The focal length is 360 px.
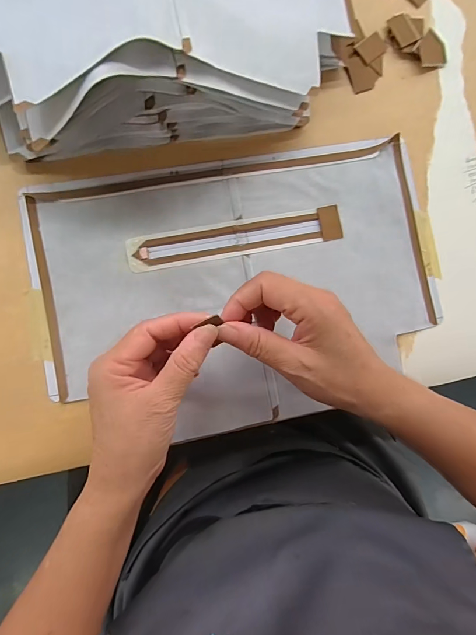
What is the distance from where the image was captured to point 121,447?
0.23m

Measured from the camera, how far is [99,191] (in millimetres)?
329

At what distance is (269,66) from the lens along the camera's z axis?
0.29m

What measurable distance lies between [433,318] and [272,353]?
0.672 ft

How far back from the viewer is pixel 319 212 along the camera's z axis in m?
0.35

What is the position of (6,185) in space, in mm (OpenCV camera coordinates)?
(-205, -116, 320)

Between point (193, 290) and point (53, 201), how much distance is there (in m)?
0.15

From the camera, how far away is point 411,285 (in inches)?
14.03

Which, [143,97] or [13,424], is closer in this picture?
[143,97]

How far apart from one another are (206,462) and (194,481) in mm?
22

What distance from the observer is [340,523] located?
252 millimetres

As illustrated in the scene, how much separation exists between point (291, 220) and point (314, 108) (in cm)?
11.4

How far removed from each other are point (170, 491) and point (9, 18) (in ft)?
1.34

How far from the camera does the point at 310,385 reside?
0.24 meters

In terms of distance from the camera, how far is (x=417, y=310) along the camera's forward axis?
35.6 centimetres

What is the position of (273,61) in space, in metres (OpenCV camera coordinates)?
(0.028, -0.204, 0.288)

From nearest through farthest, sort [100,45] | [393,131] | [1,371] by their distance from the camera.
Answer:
[100,45] < [1,371] < [393,131]

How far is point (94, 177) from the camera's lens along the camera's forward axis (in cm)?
33.3

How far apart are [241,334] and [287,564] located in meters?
0.15

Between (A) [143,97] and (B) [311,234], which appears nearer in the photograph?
(A) [143,97]

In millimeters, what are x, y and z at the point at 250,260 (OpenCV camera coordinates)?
(12, -54, 338)

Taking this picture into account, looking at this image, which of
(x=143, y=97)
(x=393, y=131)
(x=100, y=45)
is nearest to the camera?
(x=100, y=45)
